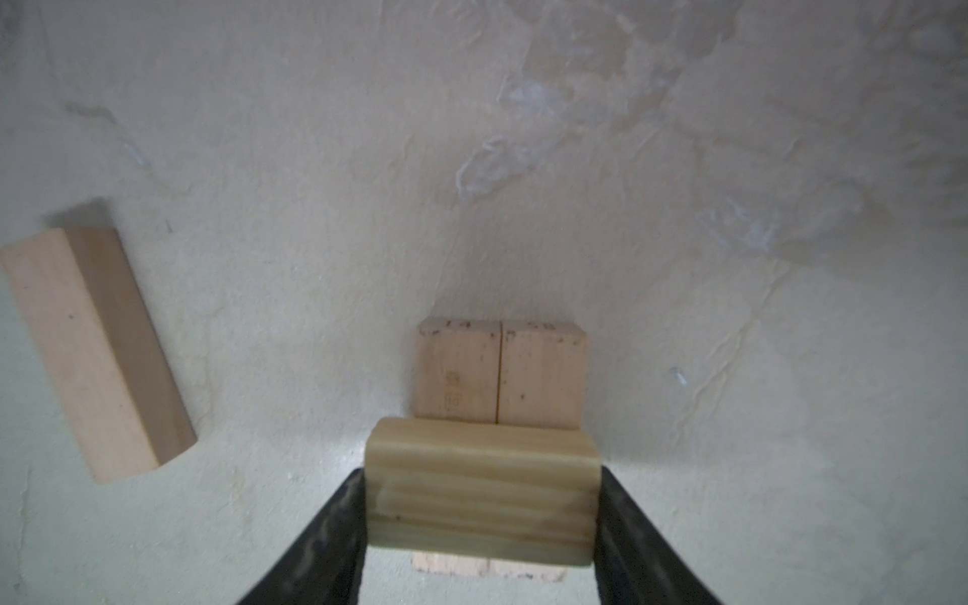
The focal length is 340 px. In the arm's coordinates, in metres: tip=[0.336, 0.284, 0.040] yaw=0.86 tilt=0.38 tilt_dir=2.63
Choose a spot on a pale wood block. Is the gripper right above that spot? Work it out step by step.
Pale wood block: at (542, 349)
Going straight down, the gripper lands at: (475, 492)
Offset right in the picture ≈ 0.019 m
Offset up in the picture ≈ 0.036 m
Picture right, in the arm's axes = (cos(yaw), sin(yaw)) = (cos(0.86), sin(0.86)) = (0.652, 0.758)
Picture up, in the arm's axes = (-sin(yaw), cos(yaw)) = (-0.758, 0.652)
Move = offset right × picture right + offset up × picture up = 0.019 × (0.652, 0.758) + 0.036 × (-0.758, 0.652) = (-0.015, 0.038) m
New position = tip + move = (0.336, 0.284) + (-0.015, 0.038) = (0.321, 0.322) m
Distance to move = √((-0.015)² + 0.038²) = 0.041 m
Lined up (within 0.02 m)? 0.041 ≥ 0.02, so no
